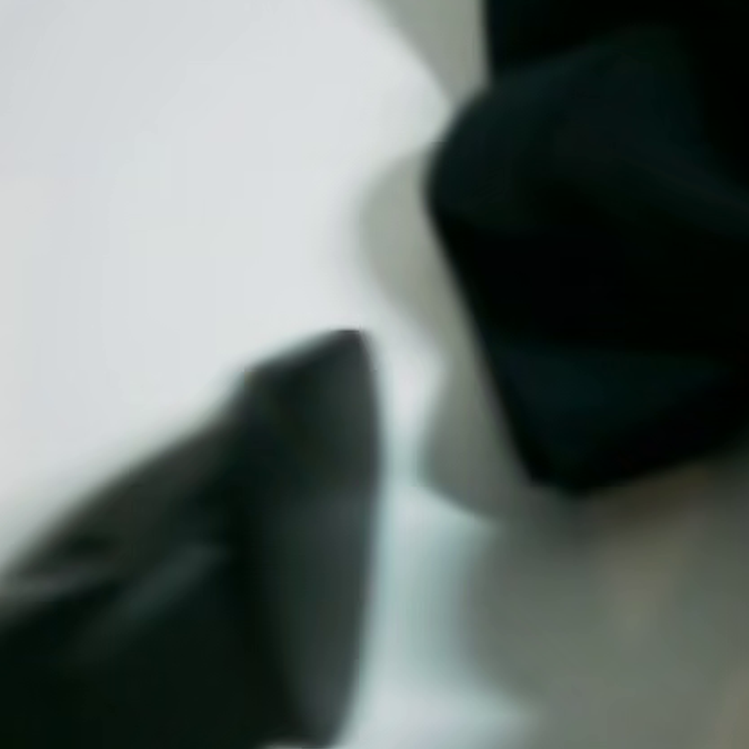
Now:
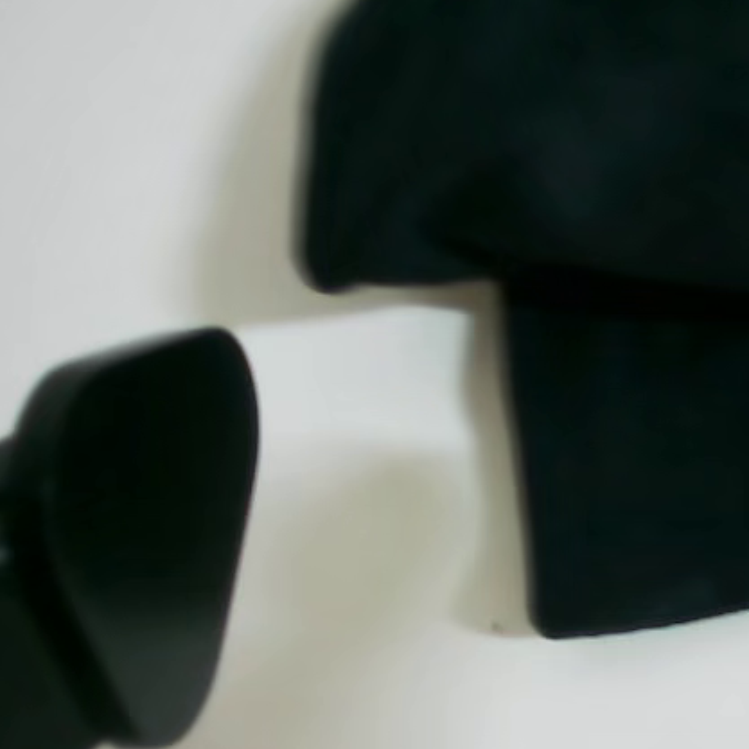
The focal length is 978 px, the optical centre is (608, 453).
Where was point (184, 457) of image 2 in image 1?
on the gripper
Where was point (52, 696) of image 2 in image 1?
on the gripper
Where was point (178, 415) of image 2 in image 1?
on the gripper
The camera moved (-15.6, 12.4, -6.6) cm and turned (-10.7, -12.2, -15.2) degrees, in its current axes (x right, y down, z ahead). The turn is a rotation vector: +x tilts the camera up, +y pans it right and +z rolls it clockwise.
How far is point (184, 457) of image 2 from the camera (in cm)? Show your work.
In image 1: it moves with the camera, so can't triangulate
Depth: about 9.1 cm
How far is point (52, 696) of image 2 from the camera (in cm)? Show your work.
In image 1: it moves with the camera, so can't triangulate
Depth: about 7.6 cm
